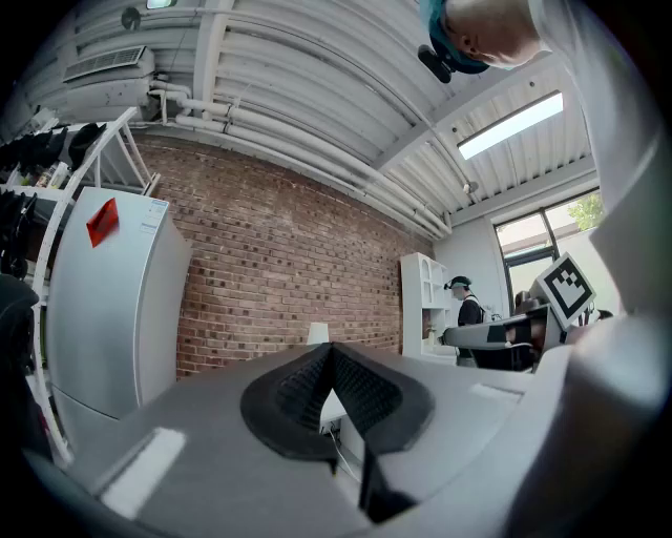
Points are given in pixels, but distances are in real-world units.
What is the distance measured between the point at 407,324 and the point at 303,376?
2094 millimetres

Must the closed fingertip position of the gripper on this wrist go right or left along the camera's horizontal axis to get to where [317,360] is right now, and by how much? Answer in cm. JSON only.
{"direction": "left", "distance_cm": 1.9}

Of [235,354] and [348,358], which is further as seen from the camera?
[235,354]

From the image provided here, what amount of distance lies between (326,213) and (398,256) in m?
1.28

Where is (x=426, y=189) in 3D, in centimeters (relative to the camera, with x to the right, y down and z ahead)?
(158.2, -136.7, 238.5)

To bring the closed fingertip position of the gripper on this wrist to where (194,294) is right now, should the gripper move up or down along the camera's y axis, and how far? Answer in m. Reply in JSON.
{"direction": "down", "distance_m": 0.129}

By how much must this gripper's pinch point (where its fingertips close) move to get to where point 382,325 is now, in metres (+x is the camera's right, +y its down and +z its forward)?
(0.547, 0.625, 1.671)

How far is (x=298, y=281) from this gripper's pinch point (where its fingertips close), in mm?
1261

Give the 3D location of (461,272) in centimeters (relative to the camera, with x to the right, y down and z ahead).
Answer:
(255.5, 9.5, 274.7)

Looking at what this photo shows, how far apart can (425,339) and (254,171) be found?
9.469 ft

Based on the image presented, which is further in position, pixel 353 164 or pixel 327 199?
pixel 327 199

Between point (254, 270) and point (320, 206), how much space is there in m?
0.98

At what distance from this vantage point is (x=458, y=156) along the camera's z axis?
164.0 centimetres

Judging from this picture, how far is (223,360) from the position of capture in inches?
34.31

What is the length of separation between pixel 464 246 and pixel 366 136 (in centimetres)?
286.0

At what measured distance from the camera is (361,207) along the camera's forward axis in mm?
2059

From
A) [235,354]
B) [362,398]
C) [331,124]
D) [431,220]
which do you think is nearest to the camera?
[362,398]

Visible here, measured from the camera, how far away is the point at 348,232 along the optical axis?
1791 millimetres

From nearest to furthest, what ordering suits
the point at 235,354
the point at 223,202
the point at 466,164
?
the point at 235,354, the point at 223,202, the point at 466,164

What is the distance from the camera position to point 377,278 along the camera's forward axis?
189.1 centimetres

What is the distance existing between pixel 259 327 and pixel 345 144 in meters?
2.13

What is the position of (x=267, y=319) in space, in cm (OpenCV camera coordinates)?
(-51.6, 39.2, 111.2)

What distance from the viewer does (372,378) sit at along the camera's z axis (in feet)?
0.23

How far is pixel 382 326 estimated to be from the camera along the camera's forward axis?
69.95 inches

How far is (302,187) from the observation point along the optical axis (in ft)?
5.20

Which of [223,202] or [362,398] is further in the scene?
[223,202]

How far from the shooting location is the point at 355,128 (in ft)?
4.76
